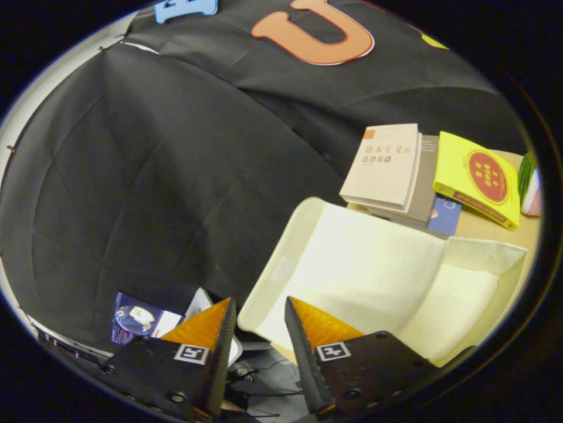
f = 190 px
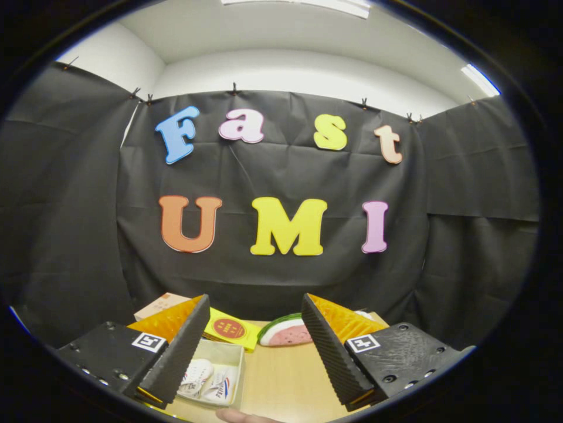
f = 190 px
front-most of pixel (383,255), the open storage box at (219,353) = the open storage box at (219,353)
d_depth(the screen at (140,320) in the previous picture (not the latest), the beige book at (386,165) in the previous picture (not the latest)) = 2.9 inches
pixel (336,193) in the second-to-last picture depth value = 35.2 inches
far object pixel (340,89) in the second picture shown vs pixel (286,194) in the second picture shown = pixel (340,89) in the second picture shown
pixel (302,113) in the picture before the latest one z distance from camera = 25.0 inches
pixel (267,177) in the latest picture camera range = 39.8 inches
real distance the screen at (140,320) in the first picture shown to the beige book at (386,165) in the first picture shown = 42.1 inches
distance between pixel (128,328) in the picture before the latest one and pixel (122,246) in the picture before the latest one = 16.7 inches
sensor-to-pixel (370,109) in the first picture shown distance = 18.8 inches
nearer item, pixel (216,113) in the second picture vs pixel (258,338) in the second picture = pixel (258,338) in the second picture
